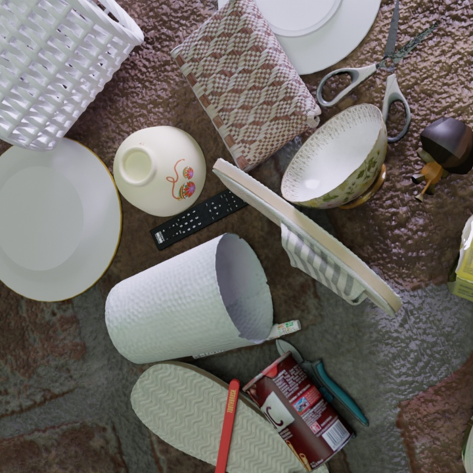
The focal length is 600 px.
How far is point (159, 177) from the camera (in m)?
0.714
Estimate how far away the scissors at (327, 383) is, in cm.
73.2
